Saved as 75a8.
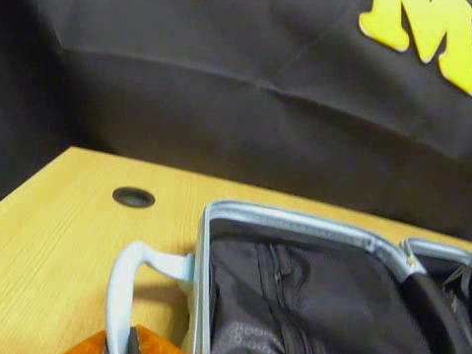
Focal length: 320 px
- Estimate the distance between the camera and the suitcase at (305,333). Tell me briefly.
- Roughly 7 inches from the viewpoint.
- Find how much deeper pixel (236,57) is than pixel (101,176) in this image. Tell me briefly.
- Around 3 inches deeper.
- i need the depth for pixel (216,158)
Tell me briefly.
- Around 21 inches.
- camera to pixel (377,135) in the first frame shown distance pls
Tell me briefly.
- About 21 inches from the camera.
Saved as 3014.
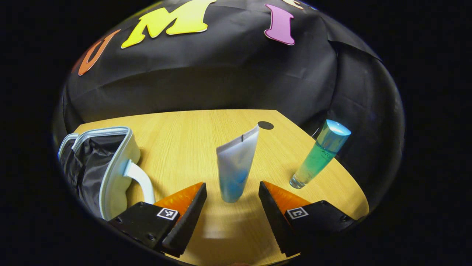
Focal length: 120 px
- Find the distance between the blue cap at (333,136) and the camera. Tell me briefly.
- Around 4 inches.
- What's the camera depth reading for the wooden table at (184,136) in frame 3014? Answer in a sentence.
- The wooden table at (184,136) in frame 3014 sits about 11 inches away.
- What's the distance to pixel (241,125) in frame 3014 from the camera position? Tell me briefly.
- About 14 inches.
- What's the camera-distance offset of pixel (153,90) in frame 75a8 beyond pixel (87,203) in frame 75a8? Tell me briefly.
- Close to 6 inches.
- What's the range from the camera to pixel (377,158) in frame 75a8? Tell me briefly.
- Close to 22 inches.
